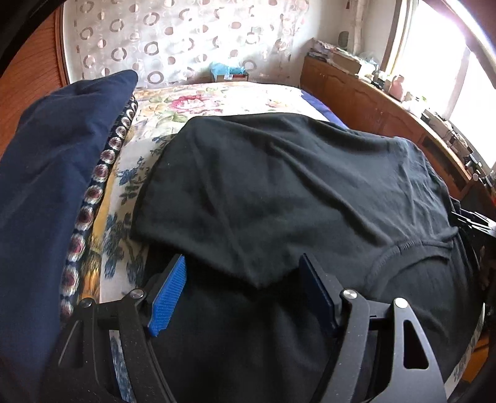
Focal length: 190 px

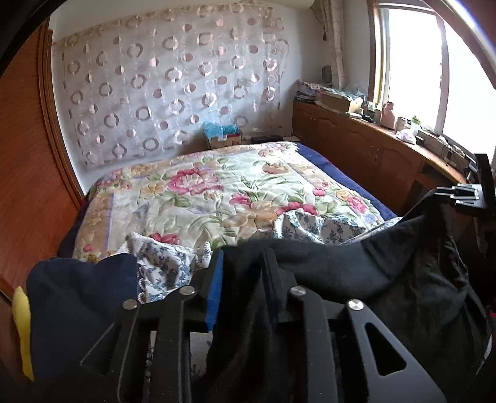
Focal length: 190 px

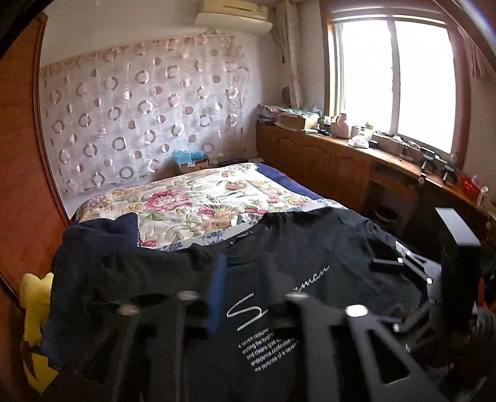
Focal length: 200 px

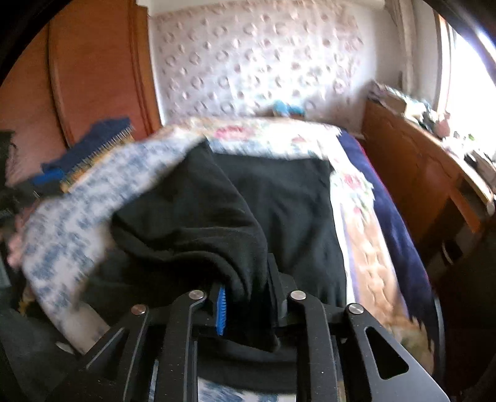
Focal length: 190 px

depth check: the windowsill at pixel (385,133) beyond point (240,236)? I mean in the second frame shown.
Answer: Yes.
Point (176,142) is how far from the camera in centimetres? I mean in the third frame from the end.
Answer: ~166.2 cm.
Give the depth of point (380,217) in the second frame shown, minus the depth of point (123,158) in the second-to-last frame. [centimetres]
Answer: -91.4 cm.
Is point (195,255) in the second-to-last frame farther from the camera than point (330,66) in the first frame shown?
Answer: No.
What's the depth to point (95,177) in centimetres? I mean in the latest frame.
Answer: ~40.1 cm.
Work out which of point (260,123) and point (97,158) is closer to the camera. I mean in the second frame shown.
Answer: Point (97,158).
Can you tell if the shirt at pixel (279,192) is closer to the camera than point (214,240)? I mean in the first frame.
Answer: No.
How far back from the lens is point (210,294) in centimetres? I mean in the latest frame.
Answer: ~8.2 cm.
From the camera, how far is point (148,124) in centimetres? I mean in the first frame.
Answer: ~70.0 cm.
